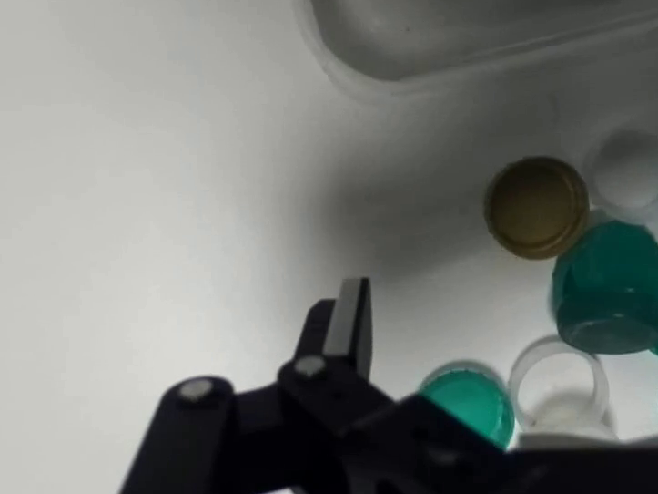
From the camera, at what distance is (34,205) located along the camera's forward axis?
23.5 centimetres

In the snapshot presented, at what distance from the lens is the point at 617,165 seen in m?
0.235

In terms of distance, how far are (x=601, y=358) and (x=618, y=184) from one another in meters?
0.074

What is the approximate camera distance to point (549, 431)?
0.825ft

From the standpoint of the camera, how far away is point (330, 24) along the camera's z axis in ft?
0.742

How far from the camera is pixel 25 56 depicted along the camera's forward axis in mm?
227

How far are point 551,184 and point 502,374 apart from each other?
80 mm

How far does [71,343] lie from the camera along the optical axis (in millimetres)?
244

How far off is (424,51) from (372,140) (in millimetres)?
39

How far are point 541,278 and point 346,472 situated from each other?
0.170 meters

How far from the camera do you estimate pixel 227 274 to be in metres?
0.241

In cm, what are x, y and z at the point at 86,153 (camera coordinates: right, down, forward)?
(-8.4, -3.3, 23.3)

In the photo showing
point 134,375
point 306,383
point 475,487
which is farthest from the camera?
point 134,375

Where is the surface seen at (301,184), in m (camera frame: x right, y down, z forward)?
(-0.009, -0.023, 0.236)

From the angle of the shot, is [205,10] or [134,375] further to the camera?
[134,375]

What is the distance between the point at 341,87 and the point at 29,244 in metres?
0.124

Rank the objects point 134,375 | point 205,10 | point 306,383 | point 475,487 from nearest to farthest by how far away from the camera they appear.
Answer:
point 475,487 → point 306,383 → point 205,10 → point 134,375

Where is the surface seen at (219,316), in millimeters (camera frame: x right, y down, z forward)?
(-40, 26, 243)

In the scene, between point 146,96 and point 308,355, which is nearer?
point 308,355

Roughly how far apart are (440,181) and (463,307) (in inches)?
2.02

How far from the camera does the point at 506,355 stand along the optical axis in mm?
249

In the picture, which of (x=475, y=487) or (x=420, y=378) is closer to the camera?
(x=475, y=487)

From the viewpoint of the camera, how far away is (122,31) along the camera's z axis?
0.226 m
